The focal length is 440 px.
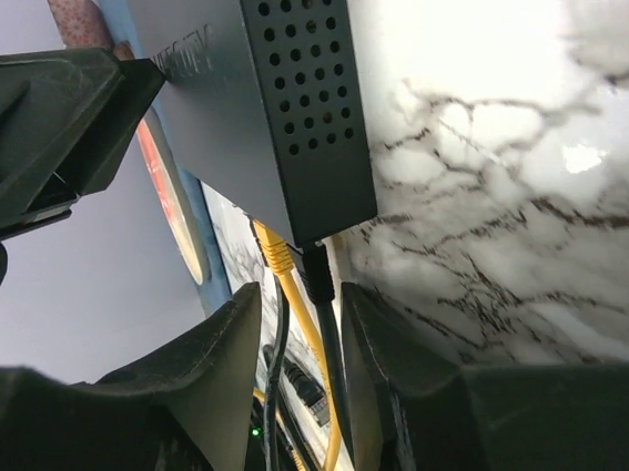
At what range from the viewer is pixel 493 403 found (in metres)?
0.032

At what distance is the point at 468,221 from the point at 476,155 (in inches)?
0.55

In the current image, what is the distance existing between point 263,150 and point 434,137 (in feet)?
0.132

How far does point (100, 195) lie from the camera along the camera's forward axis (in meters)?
0.591

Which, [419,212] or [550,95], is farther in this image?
[419,212]

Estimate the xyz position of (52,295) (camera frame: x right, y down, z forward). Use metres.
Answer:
(-0.368, 0.084, 0.610)

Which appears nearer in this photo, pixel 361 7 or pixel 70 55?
pixel 361 7

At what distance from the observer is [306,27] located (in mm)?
94

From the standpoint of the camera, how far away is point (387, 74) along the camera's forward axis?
0.305ft

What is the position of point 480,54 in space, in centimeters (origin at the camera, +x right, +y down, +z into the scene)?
(2.7, -2.9, 7.0)

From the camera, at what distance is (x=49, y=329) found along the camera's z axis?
0.625 meters

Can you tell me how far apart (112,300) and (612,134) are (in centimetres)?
69.8

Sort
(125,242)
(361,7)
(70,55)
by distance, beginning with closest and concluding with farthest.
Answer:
1. (361,7)
2. (70,55)
3. (125,242)

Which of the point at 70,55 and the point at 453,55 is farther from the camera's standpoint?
the point at 70,55

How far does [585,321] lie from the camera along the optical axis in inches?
2.74

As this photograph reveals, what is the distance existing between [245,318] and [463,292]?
0.057 metres

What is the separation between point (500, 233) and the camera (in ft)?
0.262

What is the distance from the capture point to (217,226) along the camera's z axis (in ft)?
1.139

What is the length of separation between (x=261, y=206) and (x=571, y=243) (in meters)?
0.078

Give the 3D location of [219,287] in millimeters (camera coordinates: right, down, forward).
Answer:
(-88, 48, 405)

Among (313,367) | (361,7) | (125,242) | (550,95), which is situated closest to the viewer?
(550,95)

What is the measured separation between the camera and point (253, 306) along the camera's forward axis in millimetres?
132

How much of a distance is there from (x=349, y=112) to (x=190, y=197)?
0.279 metres
